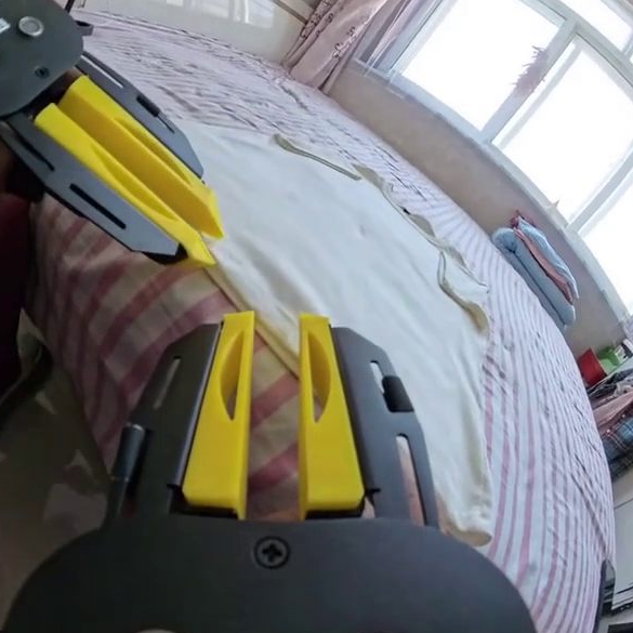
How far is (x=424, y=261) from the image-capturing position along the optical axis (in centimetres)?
59.8

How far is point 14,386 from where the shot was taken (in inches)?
18.85

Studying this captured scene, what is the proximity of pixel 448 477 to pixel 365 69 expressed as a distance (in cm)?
277.5

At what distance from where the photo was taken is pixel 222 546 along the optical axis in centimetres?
4.3

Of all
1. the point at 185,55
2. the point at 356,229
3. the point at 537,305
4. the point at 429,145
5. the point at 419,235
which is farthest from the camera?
the point at 429,145

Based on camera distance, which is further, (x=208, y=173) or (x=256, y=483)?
(x=208, y=173)

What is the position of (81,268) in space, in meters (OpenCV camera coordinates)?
(-0.225, -0.047, 0.236)

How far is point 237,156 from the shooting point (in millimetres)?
415

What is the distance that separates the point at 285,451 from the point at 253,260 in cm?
17.3

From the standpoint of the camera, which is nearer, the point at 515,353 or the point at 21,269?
the point at 21,269

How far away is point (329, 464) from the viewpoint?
0.07m

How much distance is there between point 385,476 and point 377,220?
576 mm

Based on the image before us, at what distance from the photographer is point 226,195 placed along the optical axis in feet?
1.07

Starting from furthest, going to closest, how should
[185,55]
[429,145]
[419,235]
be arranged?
[429,145] → [185,55] → [419,235]

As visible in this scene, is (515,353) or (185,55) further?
(185,55)

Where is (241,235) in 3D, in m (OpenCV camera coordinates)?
(-0.075, -0.083, 0.297)

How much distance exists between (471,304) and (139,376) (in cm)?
57.7

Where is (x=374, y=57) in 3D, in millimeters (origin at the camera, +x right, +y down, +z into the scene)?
(549, -2086, 1950)

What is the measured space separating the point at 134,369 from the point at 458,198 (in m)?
2.46

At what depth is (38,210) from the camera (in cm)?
24.9

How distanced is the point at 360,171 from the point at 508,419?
2.368 feet

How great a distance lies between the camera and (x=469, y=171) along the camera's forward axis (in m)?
2.02

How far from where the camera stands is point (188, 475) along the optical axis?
0.195 ft
